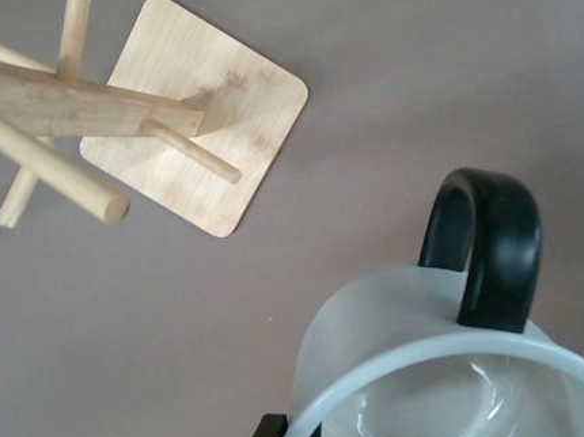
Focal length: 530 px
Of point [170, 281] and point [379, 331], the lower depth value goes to point [379, 331].
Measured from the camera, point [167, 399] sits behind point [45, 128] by 28.4 cm.
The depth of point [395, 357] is 10.9 cm.
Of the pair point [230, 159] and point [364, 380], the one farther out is point [230, 159].
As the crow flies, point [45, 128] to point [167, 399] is 36.6 cm.
